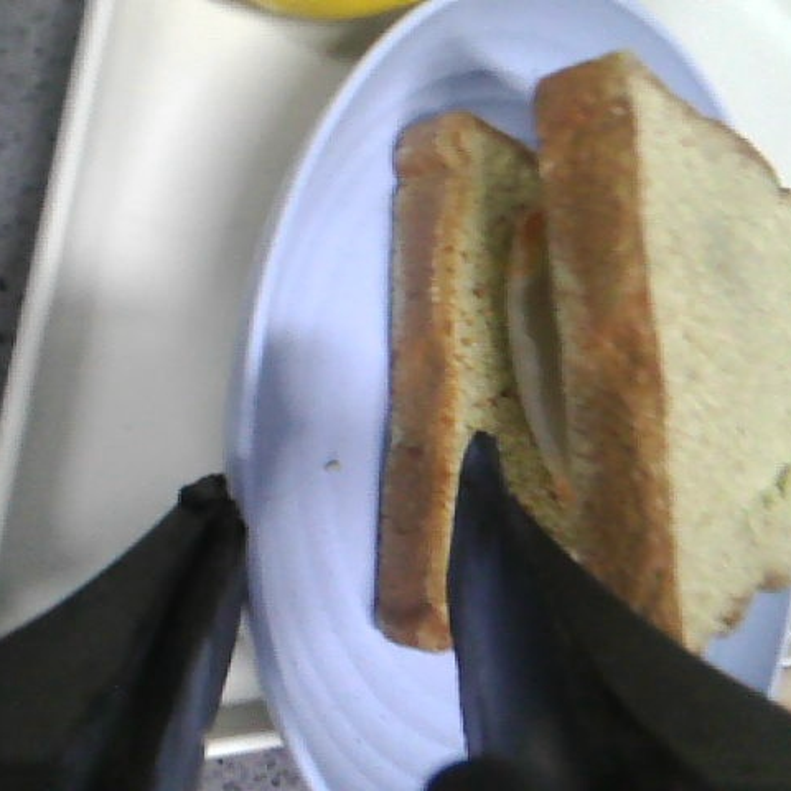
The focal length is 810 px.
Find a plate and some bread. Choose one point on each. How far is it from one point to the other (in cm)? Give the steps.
Plate: pixel (363, 707), depth ~ 17.8 cm
Bread: pixel (683, 262), depth ~ 16.9 cm
Gap across the image ~ 11.7 cm
Depth gap = 17.8 - 16.9 = 0.9 cm
Straight-line distance = sqrt(gap across the image**2 + depth gap**2) = sqrt(11.7**2 + 0.9**2) = 11.7 cm
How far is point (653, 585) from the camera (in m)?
0.145
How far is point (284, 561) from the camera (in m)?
0.165
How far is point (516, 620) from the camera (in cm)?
9.4
